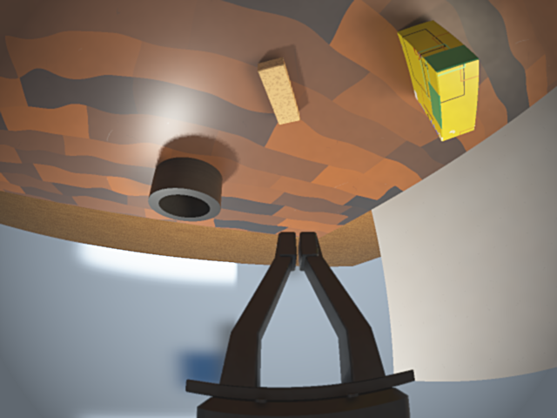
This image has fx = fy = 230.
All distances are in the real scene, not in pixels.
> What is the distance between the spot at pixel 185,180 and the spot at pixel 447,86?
28.5 cm
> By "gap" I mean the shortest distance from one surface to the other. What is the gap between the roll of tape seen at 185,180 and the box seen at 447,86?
26.7 cm
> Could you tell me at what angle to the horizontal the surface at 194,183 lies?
90 deg
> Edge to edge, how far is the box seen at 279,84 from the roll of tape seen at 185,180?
12.1 cm
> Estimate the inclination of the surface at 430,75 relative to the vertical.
0 deg
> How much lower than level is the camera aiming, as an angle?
25 deg
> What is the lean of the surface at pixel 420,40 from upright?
0 deg
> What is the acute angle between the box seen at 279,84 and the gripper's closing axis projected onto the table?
75 deg
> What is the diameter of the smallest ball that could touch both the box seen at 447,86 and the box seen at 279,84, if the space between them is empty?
10.4 cm
